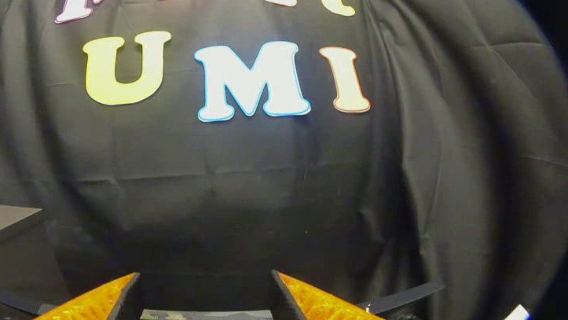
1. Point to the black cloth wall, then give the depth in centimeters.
(204, 199), 76.4 centimetres
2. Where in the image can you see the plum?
I can't spot any plum.
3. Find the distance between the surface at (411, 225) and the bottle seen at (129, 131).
The camera can't see the bottle from here.
